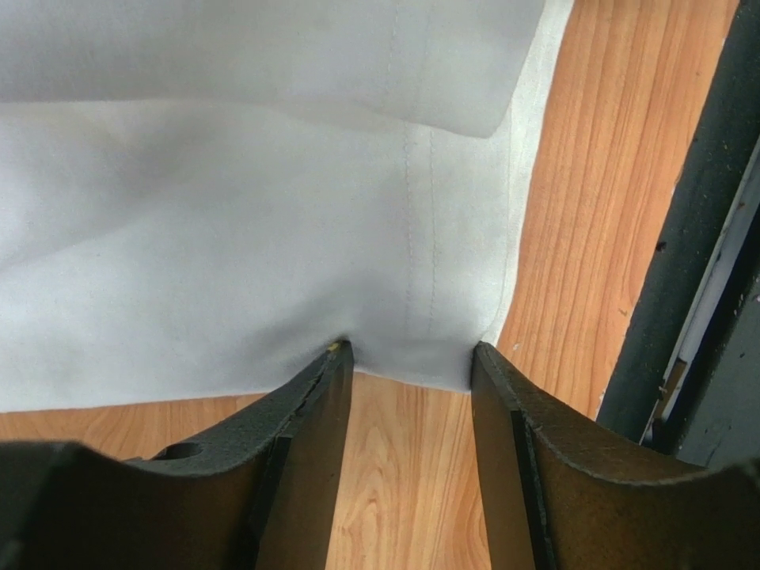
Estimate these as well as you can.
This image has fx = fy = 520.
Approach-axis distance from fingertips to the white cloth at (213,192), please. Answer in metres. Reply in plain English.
Depth-wise, along the approach, the white cloth at (213,192) lies in front of the fingers by 0.013 metres.
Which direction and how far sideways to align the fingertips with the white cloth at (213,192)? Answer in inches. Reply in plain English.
With respect to the gripper tips, the lateral displacement of the white cloth at (213,192) is 1.8 inches to the left.
